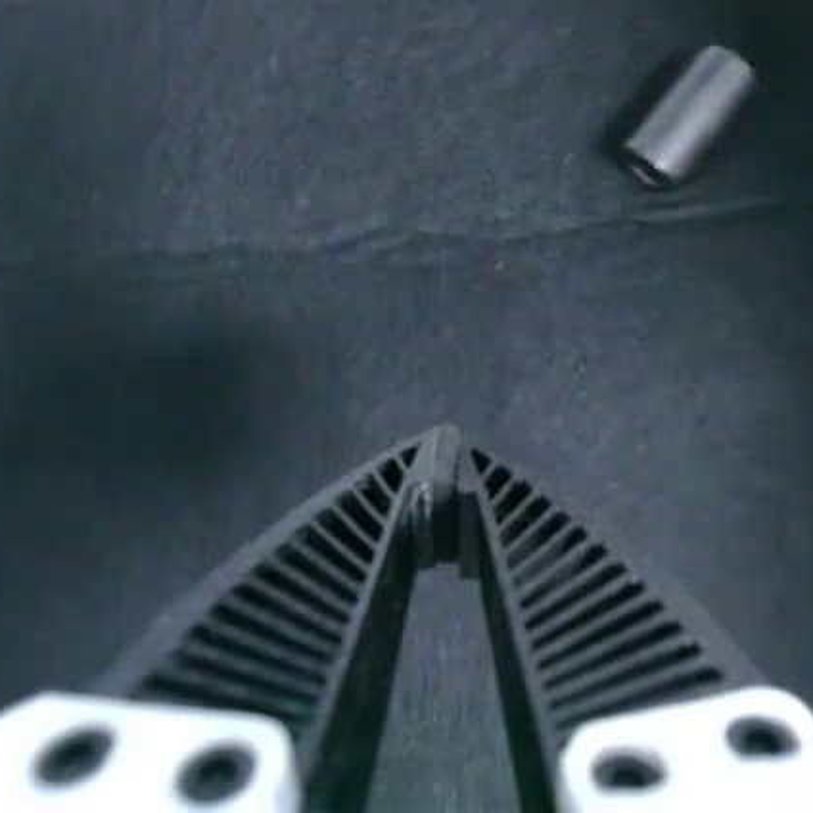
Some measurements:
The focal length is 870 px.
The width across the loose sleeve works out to 1.8 cm.
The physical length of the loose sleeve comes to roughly 3.9 cm.
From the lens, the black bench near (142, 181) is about 22.9 cm away.
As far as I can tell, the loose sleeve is 21.4 cm from the camera.
